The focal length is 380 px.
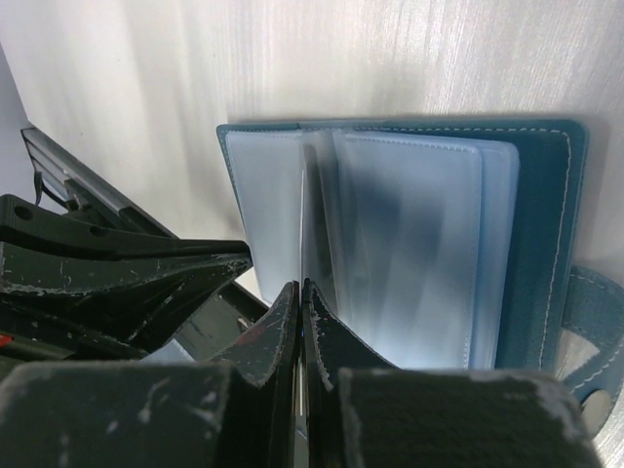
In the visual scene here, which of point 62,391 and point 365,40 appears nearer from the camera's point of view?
point 62,391

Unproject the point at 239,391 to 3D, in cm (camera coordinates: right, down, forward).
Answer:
(-0.6, 1.3, 3.3)

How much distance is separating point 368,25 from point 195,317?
27.9cm

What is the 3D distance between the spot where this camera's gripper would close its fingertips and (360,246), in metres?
0.028

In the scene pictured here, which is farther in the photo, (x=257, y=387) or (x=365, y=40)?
(x=365, y=40)

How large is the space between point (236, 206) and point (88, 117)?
234 millimetres

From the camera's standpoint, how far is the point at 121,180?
0.356 m

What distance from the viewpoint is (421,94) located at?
12.0 cm

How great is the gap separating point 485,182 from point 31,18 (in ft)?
1.523

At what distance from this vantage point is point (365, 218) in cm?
14.4

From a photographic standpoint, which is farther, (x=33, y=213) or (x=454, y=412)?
(x=33, y=213)

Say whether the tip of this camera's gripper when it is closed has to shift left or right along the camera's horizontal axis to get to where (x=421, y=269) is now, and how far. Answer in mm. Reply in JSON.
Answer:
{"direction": "right", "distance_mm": 42}

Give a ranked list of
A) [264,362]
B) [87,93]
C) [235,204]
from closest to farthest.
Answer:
1. [264,362]
2. [235,204]
3. [87,93]

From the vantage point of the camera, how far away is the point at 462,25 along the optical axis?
0.343ft

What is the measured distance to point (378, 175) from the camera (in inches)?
5.18

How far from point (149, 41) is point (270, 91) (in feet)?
0.367

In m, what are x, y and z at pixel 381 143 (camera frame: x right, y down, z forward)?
(0.023, -0.031, 0.127)

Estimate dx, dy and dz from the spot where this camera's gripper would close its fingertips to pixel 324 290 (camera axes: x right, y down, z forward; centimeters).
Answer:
(0.9, 0.3, 2.0)

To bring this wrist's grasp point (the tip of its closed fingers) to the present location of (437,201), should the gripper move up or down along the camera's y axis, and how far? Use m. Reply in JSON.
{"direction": "up", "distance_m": 0.031}

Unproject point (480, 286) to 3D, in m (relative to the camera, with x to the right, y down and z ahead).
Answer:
(0.052, 0.015, 0.117)

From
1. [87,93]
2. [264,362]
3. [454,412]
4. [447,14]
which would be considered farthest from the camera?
[87,93]

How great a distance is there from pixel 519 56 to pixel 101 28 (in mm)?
283

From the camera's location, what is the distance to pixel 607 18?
0.084m

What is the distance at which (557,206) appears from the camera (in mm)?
99

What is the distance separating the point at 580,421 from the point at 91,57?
37.1cm

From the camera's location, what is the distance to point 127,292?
0.190 meters

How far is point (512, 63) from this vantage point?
0.099 m
